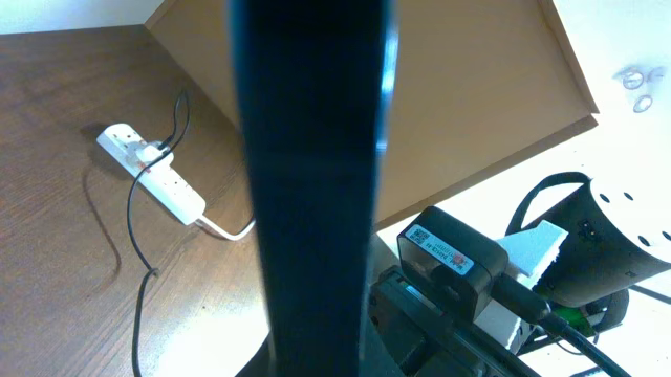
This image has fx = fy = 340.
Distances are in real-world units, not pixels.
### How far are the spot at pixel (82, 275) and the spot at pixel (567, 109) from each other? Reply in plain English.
As the crow flies, the spot at pixel (82, 275) to the spot at pixel (567, 109) is 103.3 cm.

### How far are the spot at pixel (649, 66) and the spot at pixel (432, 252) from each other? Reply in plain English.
As the crow flies, the spot at pixel (649, 66) to the spot at pixel (432, 252) is 153.7 cm.

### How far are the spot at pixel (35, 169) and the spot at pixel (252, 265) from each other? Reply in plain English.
As the crow flies, the spot at pixel (35, 169) to the spot at pixel (252, 265) is 39.0 cm.

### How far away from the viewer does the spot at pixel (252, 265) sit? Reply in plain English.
The distance from the camera to the spot at pixel (252, 265) is 70.6 cm.

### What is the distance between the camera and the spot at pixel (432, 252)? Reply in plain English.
Along the camera's viewing axis, the spot at pixel (432, 252) is 14.5 cm out.

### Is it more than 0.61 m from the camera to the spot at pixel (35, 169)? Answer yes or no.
No

